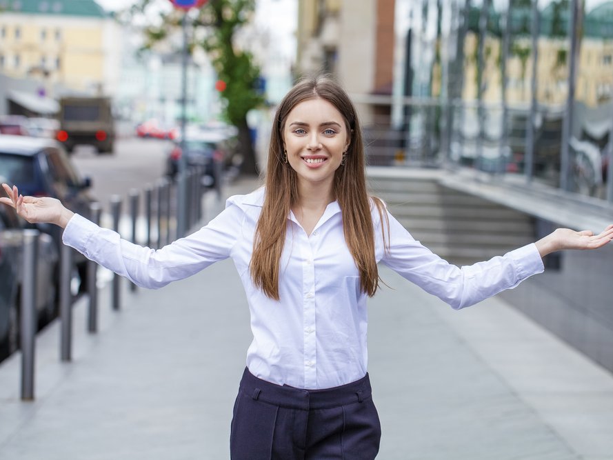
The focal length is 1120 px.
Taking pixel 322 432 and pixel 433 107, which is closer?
pixel 322 432

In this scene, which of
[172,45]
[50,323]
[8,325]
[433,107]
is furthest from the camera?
[172,45]

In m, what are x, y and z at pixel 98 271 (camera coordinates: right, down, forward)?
(-2.30, 0.46, 12.48)

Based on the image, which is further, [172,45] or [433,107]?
[172,45]

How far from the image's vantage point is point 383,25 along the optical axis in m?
25.0

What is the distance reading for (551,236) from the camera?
3.08 meters

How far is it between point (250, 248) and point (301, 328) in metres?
0.26

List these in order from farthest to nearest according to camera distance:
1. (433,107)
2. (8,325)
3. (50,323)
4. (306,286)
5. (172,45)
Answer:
(172,45), (433,107), (50,323), (8,325), (306,286)

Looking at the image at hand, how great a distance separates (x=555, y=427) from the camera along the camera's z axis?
18.9 feet

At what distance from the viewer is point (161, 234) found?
46.0 ft

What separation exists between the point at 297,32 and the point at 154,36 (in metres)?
21.1

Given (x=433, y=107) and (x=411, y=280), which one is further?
(x=433, y=107)

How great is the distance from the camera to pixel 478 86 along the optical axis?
569 inches

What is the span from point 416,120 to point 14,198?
15915 millimetres

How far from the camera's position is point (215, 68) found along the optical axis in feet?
98.6

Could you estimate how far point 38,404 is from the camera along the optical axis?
6.27 metres

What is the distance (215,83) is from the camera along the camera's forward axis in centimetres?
2979

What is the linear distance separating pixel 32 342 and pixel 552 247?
12.7ft

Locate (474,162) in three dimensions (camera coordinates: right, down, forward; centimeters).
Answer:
(219, -88, 1457)

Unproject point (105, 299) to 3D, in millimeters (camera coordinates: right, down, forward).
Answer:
(-1889, 656, 10581)

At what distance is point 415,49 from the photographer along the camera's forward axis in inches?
761

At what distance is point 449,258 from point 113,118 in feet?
139

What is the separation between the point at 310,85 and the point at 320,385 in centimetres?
78
